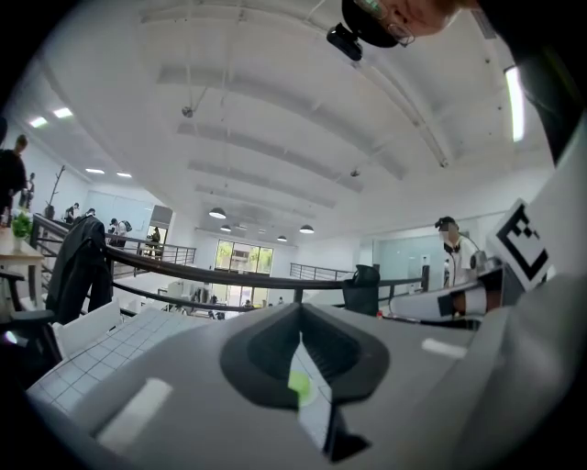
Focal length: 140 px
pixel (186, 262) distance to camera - 472 centimetres
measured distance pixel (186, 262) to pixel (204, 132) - 477 centimetres
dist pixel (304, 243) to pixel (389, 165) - 473 centimetres
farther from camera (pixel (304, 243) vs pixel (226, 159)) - pixel (304, 243)
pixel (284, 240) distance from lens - 624 centimetres
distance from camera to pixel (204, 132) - 240 centimetres
